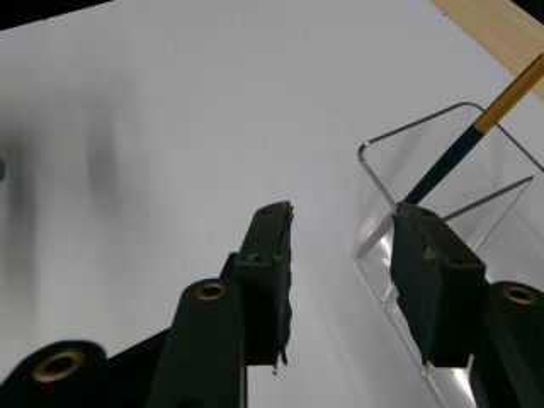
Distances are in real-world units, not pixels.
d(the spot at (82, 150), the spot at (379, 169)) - 26 centimetres
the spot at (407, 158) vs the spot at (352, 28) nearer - the spot at (407, 158)
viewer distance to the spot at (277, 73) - 34 centimetres
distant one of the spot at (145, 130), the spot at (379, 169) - the spot at (145, 130)
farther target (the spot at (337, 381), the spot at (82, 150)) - the spot at (82, 150)
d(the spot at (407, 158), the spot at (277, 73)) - 20 centimetres
